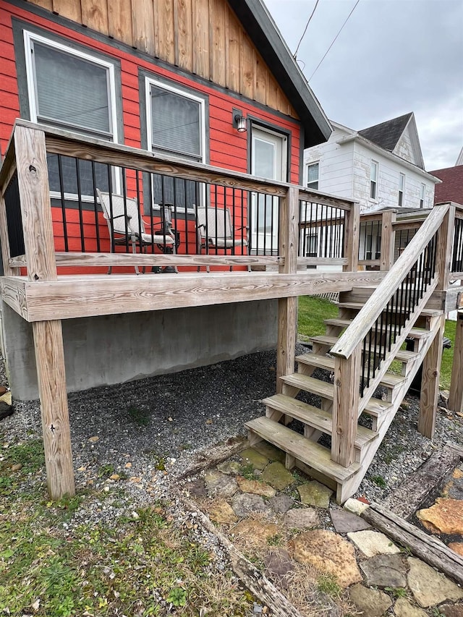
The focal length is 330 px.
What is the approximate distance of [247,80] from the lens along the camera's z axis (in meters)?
4.98

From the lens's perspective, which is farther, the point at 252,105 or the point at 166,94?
the point at 252,105

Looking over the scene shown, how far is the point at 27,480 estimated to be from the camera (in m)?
2.45

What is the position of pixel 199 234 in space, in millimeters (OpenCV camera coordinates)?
(-438, -1004, 4469)

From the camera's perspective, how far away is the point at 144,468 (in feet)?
8.85

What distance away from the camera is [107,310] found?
7.51ft

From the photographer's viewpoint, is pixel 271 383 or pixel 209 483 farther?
pixel 271 383

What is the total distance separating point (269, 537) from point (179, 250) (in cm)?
351

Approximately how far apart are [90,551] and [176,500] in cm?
64

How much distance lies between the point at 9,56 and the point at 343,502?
4.95 meters

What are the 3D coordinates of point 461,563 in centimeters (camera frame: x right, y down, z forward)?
(133, 148, 191)

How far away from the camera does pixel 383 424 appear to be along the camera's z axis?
2746 mm

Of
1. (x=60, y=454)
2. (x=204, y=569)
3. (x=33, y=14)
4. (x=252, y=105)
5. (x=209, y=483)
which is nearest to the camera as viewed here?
(x=204, y=569)

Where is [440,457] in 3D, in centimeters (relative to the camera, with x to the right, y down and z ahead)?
(204, 145, 321)

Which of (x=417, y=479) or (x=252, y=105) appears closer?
(x=417, y=479)

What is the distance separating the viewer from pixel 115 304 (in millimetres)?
2318

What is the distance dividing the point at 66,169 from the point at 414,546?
449 centimetres

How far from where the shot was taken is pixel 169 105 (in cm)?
431

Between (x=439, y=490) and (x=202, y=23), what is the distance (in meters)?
5.98

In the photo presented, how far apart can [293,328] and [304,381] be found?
0.58 m

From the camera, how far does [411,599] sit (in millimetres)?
1722

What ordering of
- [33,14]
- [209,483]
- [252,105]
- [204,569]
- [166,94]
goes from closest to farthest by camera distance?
1. [204,569]
2. [209,483]
3. [33,14]
4. [166,94]
5. [252,105]

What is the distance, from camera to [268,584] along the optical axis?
67.9 inches
